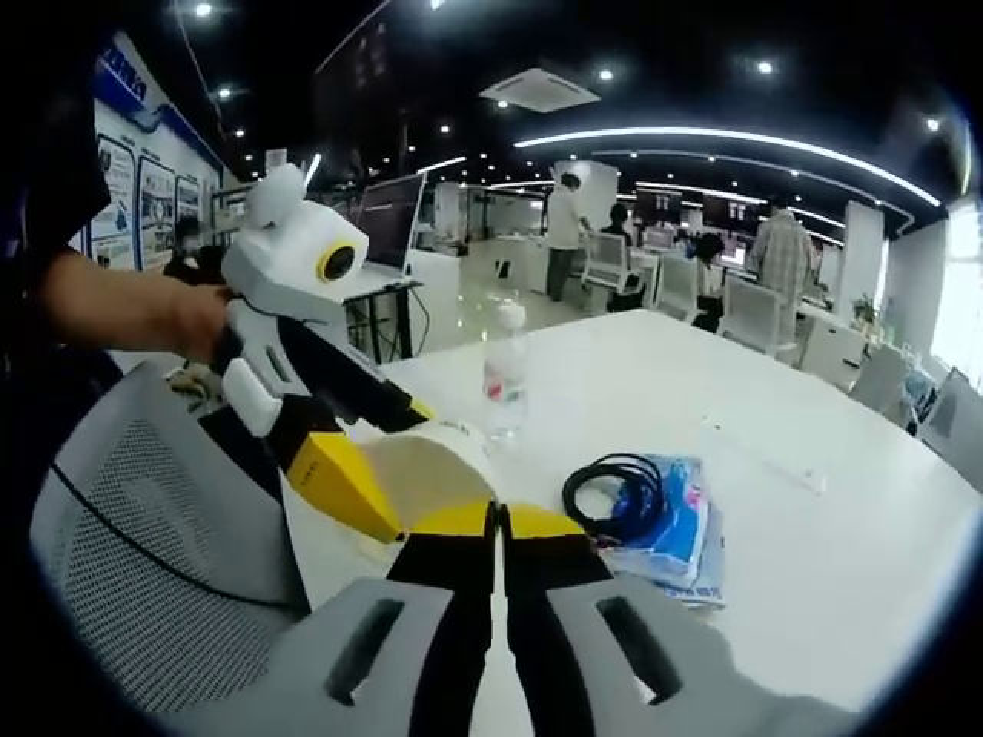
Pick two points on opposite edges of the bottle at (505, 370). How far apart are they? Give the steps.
Physical span ≈ 5.0 cm
Edges: (484, 370), (526, 370)
Span in the image = 526 - 484 = 42 px
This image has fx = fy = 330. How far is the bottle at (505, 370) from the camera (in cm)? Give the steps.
Distance = focal length * physical span / span in the image = 330 * 5.0 / 42 = 39.3 cm
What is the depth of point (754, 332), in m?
1.54
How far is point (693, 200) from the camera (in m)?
3.03
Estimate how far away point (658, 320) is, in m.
1.00
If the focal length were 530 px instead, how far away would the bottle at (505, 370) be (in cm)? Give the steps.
Distance = focal length * physical span / span in the image = 530 * 5.0 / 42 = 63.1 cm
